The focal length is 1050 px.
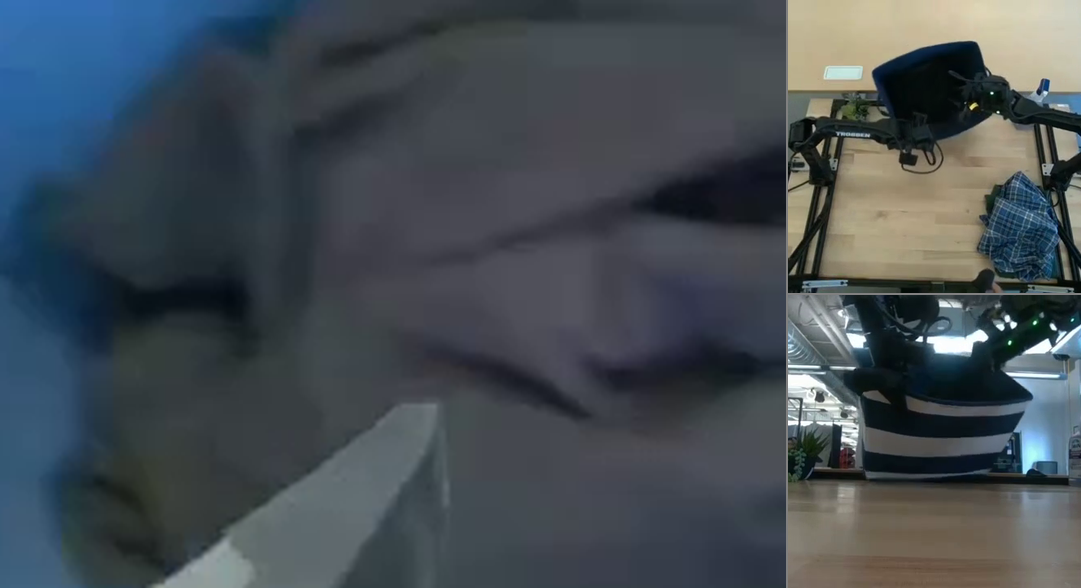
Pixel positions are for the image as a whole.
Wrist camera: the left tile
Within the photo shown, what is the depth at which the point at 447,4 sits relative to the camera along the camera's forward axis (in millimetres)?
285

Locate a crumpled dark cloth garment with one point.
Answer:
[622,259]

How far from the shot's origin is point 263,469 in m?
0.26

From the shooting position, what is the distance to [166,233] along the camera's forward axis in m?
0.30

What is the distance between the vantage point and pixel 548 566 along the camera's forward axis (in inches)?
8.69
